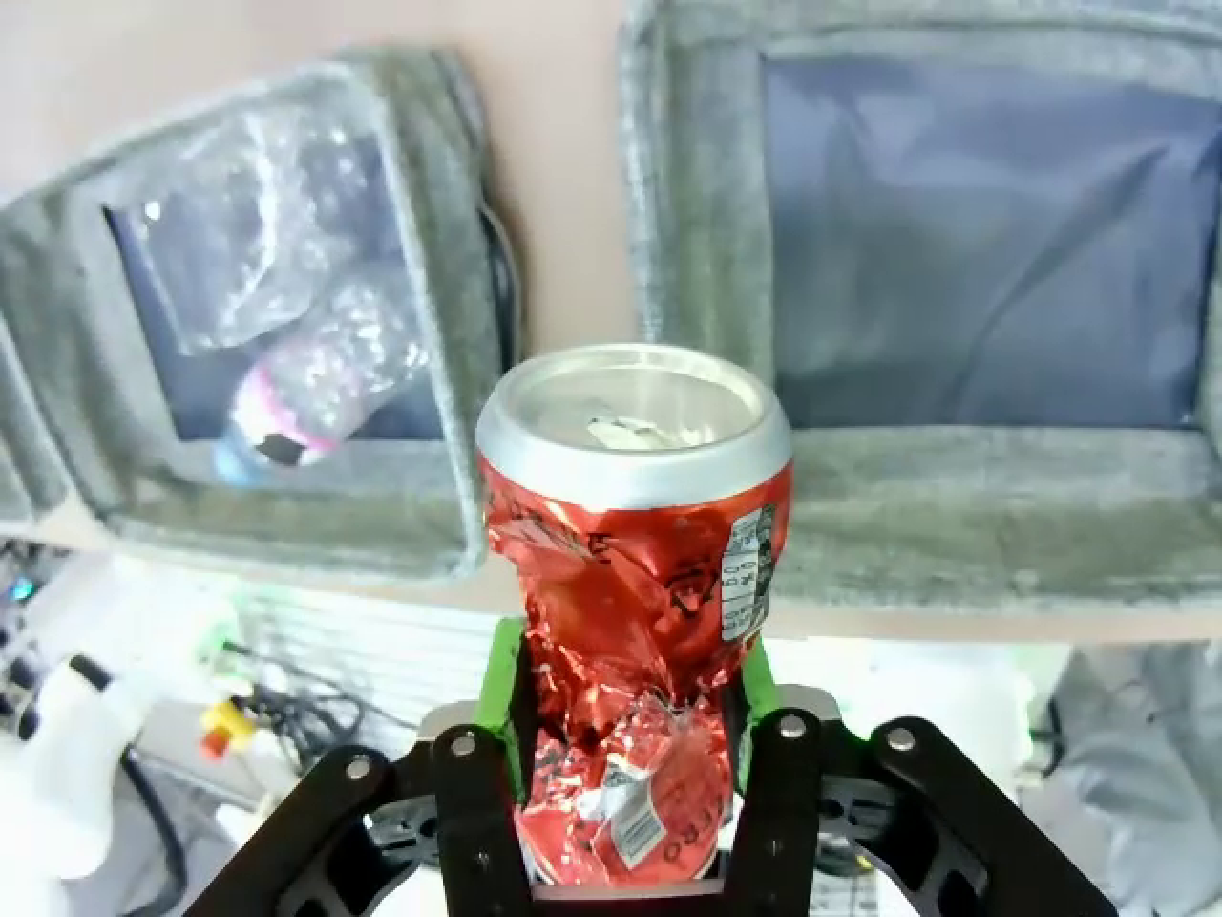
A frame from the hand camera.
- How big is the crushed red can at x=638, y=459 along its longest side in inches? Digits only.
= 2.6
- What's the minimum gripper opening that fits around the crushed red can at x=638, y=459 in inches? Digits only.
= 1.8
